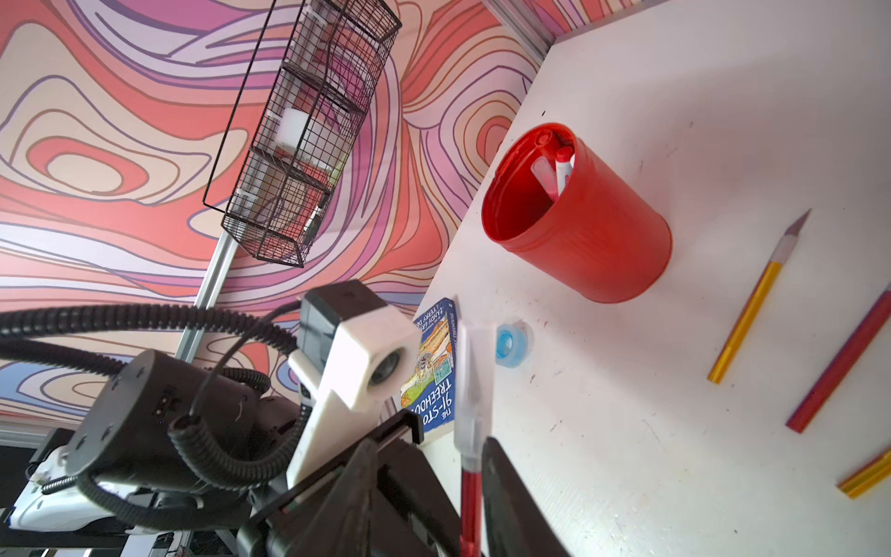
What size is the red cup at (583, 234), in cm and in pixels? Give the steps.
Real size ≈ 18.4 cm
Edges: (503, 158), (643, 291)
Size in the image = √((643 - 503)² + (291 - 158)²) = 193 px
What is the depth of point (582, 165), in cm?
22.8
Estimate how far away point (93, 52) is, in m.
0.434
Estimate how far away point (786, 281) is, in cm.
22.8
